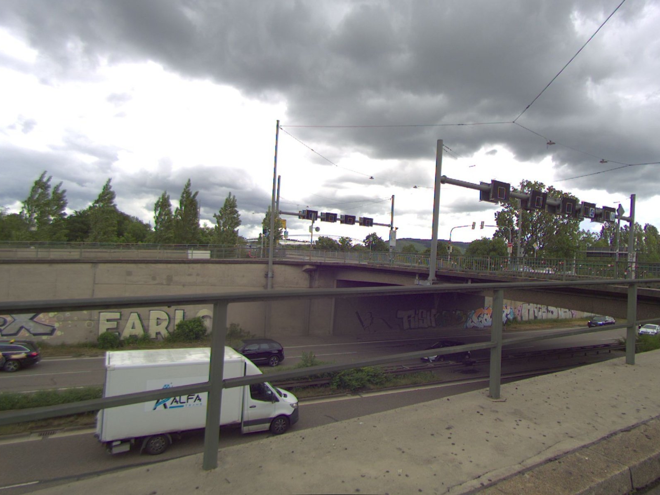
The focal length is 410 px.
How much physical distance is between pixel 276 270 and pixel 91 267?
1388 centimetres

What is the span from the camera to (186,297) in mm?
32281

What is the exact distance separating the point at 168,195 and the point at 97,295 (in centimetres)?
1555

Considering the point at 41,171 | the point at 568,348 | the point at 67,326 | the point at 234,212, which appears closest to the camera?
the point at 67,326

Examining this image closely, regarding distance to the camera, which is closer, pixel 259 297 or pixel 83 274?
pixel 83 274

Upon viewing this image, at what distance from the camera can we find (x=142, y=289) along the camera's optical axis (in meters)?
30.8

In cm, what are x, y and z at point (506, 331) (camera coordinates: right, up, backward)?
(1978, -899, -4492)

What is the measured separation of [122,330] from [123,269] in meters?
4.33

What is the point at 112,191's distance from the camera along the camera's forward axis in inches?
1575

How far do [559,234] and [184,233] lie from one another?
224 feet

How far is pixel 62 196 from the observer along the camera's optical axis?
143ft

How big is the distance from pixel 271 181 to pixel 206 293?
10512mm

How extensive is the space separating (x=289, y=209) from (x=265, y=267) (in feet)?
69.1

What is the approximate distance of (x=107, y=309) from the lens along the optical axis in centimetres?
2969

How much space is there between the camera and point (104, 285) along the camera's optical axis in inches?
1167

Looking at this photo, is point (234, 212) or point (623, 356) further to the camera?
point (234, 212)

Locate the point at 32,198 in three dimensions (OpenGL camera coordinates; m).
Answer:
(-25.97, 4.13, -36.18)

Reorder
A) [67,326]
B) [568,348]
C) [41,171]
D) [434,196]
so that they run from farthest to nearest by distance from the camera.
[41,171], [568,348], [67,326], [434,196]

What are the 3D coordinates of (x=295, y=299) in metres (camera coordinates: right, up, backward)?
(-3.14, -4.52, -36.75)

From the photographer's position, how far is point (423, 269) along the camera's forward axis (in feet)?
84.5

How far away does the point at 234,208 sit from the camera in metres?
46.0

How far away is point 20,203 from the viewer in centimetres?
3680

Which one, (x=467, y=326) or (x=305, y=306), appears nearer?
(x=305, y=306)
